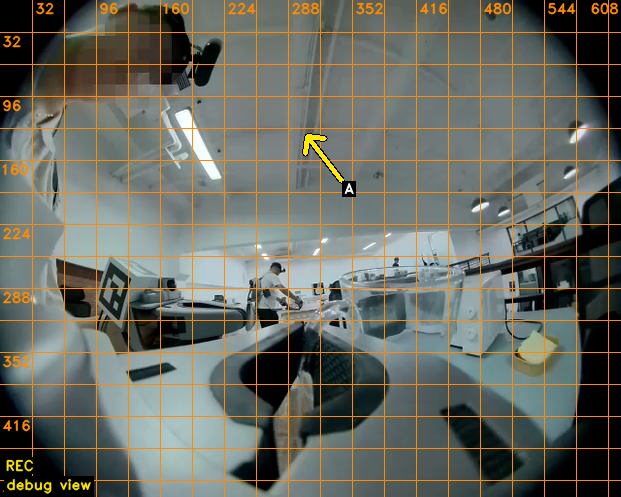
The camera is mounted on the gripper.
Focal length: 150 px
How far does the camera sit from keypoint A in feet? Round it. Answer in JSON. {"estimate_ft": 7}
